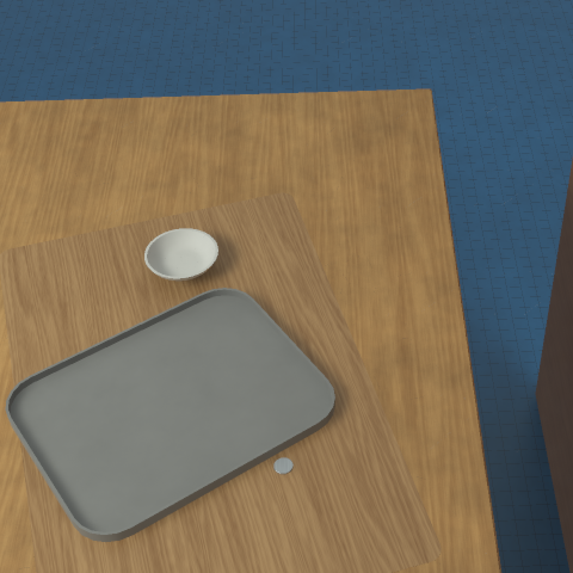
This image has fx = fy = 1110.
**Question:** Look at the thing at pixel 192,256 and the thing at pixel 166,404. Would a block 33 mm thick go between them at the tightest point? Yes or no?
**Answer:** no

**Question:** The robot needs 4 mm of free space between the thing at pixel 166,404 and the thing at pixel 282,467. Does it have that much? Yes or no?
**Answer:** yes

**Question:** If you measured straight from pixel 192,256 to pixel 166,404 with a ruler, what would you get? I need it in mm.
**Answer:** 214

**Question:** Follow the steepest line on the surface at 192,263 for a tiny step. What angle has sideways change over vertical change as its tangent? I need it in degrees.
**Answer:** 90

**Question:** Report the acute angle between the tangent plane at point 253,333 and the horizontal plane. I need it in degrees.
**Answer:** 0

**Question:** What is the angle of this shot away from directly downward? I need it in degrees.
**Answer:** 46

